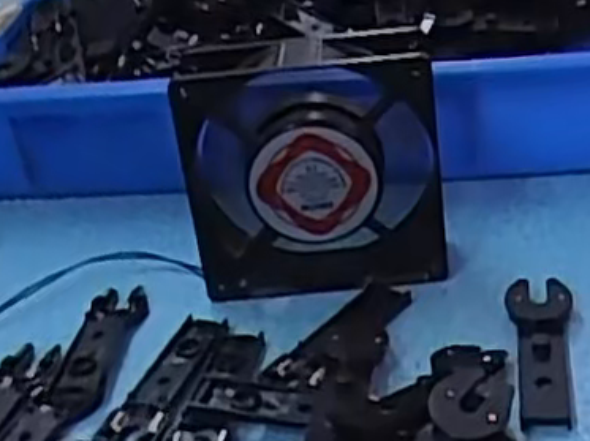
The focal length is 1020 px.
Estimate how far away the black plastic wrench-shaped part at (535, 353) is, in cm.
44.2
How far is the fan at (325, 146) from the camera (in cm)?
49.2
